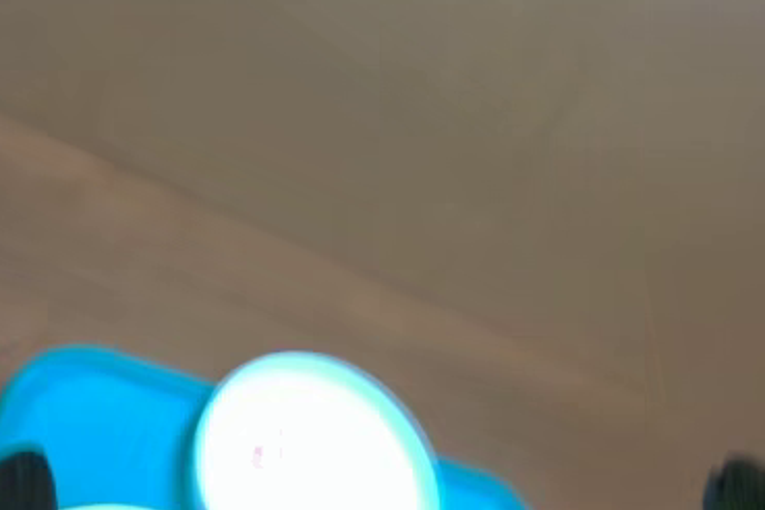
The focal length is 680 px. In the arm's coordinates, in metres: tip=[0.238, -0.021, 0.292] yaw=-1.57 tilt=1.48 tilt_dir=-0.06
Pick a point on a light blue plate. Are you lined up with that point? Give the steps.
Light blue plate: pixel (314, 482)
Going straight down, the gripper lands: below the picture
Gap right in the picture ≈ 0.125 m
Gap up in the picture ≈ 0.244 m
Picture right, in the arm's axes = (cos(yaw), sin(yaw)) = (cos(-1.57), sin(-1.57)) = (0.001, -1.000)
Picture up, in the arm's axes = (-sin(yaw), cos(yaw)) = (1.000, 0.001)
Move = gap right × picture right + gap up × picture up = 0.125 × (0.001, -1.000) + 0.244 × (1.000, 0.001) = (0.244, -0.125) m
Goal = tip + move = (0.238, -0.021) + (0.244, -0.125) = (0.482, -0.146) m
Length of the move = √(0.244² + (-0.125)²) = 0.274 m
Lined up (within 0.02 m)? 0.274 ≥ 0.02, so no
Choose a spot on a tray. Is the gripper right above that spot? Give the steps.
Tray: pixel (92, 413)
Going straight down, the gripper lands: below the picture
Gap right in the picture ≈ -0.028 m
Gap up in the picture ≈ 0.239 m
Picture right, in the arm's axes = (cos(yaw), sin(yaw)) = (cos(-1.57), sin(-1.57)) = (0.001, -1.000)
Picture up, in the arm's axes = (-sin(yaw), cos(yaw)) = (1.000, 0.001)
Move = gap right × picture right + gap up × picture up = -0.028 × (0.001, -1.000) + 0.239 × (1.000, 0.001) = (0.239, 0.028) m
Goal = tip + move = (0.238, -0.021) + (0.239, 0.028) = (0.477, 0.007) m
Length of the move = √(0.239² + 0.028²) = 0.241 m
Lined up (within 0.02 m)? 0.241 ≥ 0.02, so no
